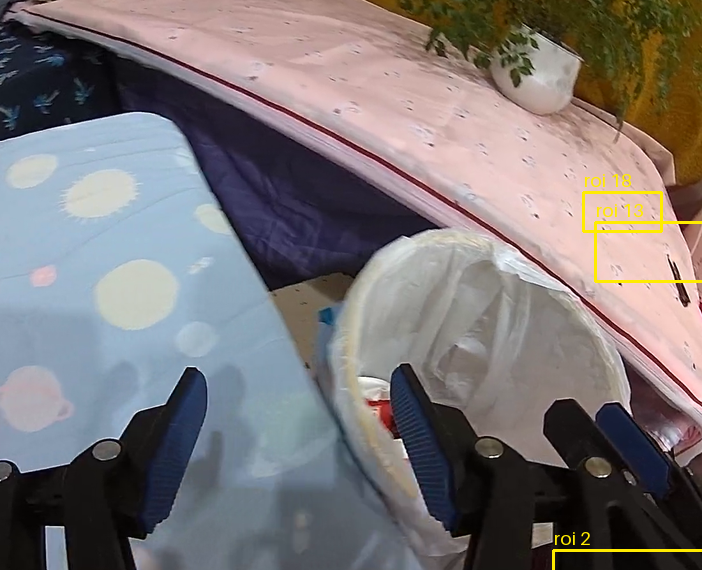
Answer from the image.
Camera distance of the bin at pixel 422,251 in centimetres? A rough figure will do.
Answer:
Approx. 31 centimetres.
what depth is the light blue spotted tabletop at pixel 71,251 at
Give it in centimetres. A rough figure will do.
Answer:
Approx. 22 centimetres.
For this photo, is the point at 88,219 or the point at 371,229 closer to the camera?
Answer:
The point at 88,219.
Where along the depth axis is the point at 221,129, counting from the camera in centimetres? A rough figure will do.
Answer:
Approx. 60 centimetres.
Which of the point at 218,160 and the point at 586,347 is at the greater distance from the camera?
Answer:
The point at 218,160.
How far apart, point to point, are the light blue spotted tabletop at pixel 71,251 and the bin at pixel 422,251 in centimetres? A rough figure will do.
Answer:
Approx. 26 centimetres.
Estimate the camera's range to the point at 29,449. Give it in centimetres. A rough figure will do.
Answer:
Approx. 14 centimetres.
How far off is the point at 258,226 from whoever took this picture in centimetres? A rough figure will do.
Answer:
Approx. 70 centimetres.
